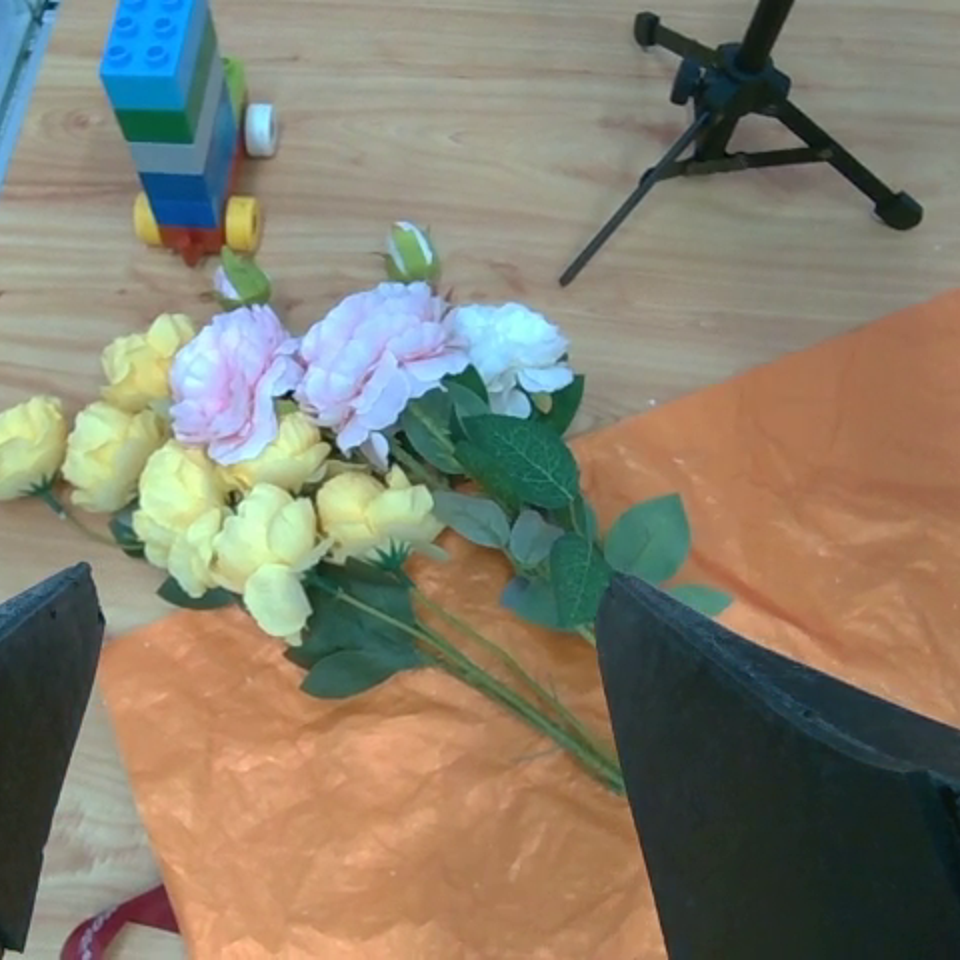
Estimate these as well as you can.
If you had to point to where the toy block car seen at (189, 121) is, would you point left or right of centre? left
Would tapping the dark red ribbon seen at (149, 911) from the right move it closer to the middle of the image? no
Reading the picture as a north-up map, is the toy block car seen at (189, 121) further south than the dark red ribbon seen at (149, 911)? no
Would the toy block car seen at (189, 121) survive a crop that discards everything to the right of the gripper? yes
